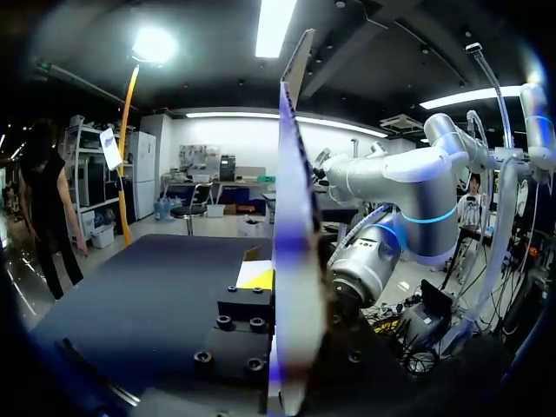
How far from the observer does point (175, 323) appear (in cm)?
23.3

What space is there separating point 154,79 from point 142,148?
5.461ft

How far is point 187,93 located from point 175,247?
16.270 feet

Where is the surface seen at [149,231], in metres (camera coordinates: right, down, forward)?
(-2.284, 0.481, 2.626)

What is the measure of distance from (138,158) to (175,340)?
406.5 centimetres

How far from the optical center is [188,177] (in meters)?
4.243

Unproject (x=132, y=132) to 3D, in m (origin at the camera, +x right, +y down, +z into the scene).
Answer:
(-3.171, -1.549, 2.784)

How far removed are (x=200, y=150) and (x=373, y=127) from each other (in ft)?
17.030

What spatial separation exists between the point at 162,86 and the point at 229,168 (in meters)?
2.868

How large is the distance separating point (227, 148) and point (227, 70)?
6.804 ft

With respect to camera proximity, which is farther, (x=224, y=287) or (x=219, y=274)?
(x=219, y=274)

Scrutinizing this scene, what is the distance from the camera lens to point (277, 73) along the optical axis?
327.1 centimetres

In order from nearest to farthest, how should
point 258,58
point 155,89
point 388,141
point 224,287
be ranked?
point 224,287, point 258,58, point 155,89, point 388,141

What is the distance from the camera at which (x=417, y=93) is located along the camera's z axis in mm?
2781

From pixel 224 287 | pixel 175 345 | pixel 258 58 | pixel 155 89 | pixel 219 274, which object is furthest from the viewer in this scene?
pixel 155 89

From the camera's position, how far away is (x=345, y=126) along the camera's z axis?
4.930 m

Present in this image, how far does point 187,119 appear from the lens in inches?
169.91

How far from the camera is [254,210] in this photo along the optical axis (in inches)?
171.33

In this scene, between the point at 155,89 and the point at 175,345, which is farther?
the point at 155,89

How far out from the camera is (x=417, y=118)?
350.9 cm

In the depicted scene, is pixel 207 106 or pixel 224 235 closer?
pixel 224 235

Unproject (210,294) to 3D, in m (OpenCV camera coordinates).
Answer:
(-0.146, 0.193, 0.337)

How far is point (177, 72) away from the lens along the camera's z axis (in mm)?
2746
